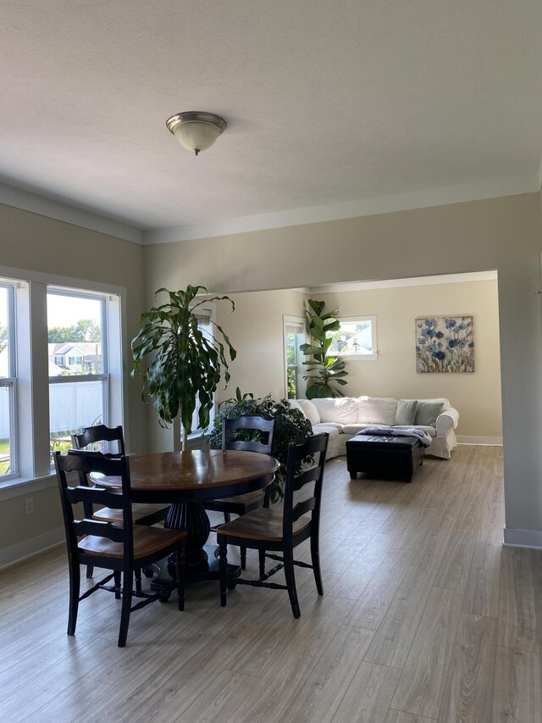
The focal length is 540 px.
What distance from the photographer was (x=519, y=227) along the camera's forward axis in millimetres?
3889

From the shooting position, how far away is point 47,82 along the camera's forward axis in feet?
7.89

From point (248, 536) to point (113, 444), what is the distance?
235cm

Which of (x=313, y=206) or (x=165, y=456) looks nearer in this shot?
(x=165, y=456)

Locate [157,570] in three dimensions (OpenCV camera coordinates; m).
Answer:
(-0.71, 1.32, 3.39)

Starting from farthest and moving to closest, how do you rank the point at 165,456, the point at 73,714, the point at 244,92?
the point at 165,456
the point at 244,92
the point at 73,714

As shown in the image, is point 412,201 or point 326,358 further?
point 326,358

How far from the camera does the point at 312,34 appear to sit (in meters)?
2.08

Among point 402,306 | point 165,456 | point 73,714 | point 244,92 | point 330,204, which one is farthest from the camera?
point 402,306

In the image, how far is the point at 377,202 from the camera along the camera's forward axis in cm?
430

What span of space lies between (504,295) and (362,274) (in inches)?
42.5

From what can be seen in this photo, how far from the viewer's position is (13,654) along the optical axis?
8.56 feet

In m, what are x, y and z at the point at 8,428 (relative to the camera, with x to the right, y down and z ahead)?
(-1.95, 0.50, 3.99)

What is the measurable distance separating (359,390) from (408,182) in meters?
5.42

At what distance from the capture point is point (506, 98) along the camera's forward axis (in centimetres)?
265

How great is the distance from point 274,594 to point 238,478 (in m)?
0.84

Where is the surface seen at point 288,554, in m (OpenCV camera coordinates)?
(0.09, 1.05, 2.92)

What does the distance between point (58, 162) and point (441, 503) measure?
431cm

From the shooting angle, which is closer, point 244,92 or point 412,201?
point 244,92

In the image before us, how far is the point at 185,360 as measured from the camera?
4441 millimetres

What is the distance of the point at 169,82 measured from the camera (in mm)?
2434

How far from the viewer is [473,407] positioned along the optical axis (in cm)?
827

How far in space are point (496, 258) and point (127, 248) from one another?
323 cm
